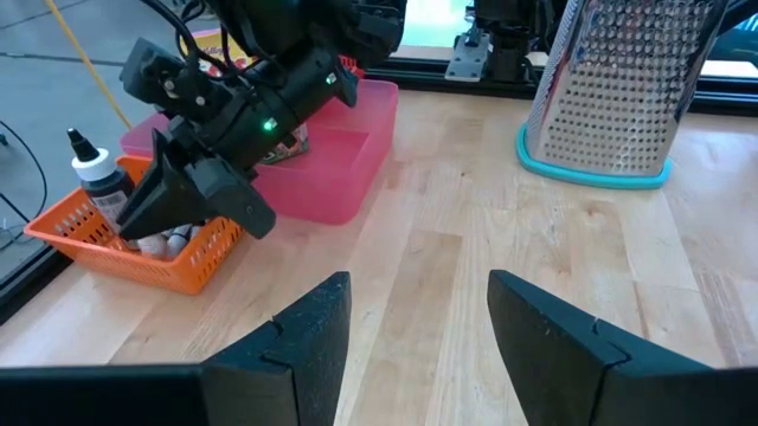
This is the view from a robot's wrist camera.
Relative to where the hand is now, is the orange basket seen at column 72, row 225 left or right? Left
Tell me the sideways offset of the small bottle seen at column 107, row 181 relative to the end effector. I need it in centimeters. Left by 24 centimeters
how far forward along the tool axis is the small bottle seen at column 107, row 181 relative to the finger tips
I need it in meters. Approximately 0.21 meters
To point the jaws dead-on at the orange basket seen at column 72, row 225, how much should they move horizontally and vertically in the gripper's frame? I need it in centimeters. Left by 29 centimeters / down by 7 centimeters
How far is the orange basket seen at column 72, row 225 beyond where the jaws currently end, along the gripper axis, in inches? Approximately 9 inches
